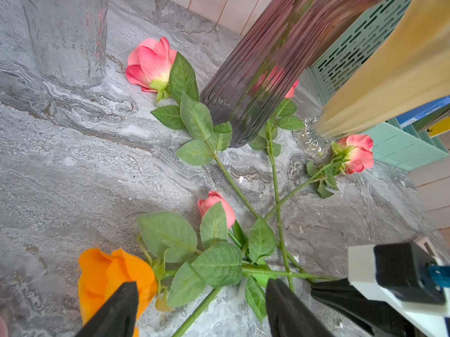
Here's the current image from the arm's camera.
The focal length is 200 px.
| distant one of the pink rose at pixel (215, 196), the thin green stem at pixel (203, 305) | the pink rose |
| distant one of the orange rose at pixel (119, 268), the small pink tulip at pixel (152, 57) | the small pink tulip |
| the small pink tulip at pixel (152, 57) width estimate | 5.4 cm |
